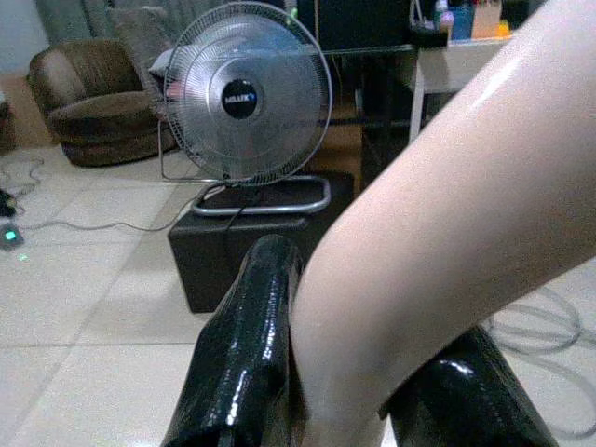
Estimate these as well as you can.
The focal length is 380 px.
Does pixel (x=421, y=88) appear closer to the camera than pixel (x=18, y=407) in this picture?
[1] Yes [2] No
Answer: 2
Give the depth of pixel (x=54, y=399) relative to the camera.
[1] 1.835 m [2] 0.929 m
Answer: 2
What distance separates pixel (x=183, y=298) from the camera?
[1] 1.212 m [2] 0.350 m [3] 0.188 m [4] 0.651 m
Answer: 1
Pixel (x=273, y=37) — depth?
[1] 3.313 m [2] 6.308 m [3] 1.740 m [4] 0.913 m
Answer: 4
Please give distance of pixel (x=18, y=407) from pixel (x=242, y=113).
[1] 0.913 m [2] 0.638 m
Answer: 1
How far are pixel (x=54, y=399) and pixel (x=420, y=119) from each other?
[1] 4.530 m [2] 1.307 m [3] 2.433 m [4] 0.702 m
Answer: 2
Report the depth value at pixel (x=242, y=113).
[1] 0.678 m [2] 0.951 m
Answer: 2
depth of pixel (x=420, y=119)
[1] 0.371 m [2] 1.234 m [3] 0.203 m [4] 0.677 m
Answer: 2
